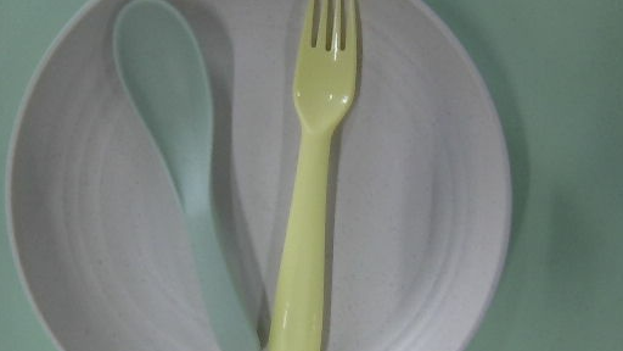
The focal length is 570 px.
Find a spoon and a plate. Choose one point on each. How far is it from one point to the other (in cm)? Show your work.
Spoon: pixel (160, 62), depth ≈ 23.1 cm
Plate: pixel (419, 196), depth ≈ 23.9 cm
Offset across the image ≈ 12.0 cm
Depth offset = 23.9 - 23.1 = 0.8 cm
Distance = √(offset across the image² + depth offset²) = √(12.0² + 0.8²) = 12.0 cm
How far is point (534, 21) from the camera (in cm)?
23.7
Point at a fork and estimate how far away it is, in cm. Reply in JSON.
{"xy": [325, 74], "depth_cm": 23.3}
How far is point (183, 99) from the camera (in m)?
0.234
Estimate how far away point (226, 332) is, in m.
0.238
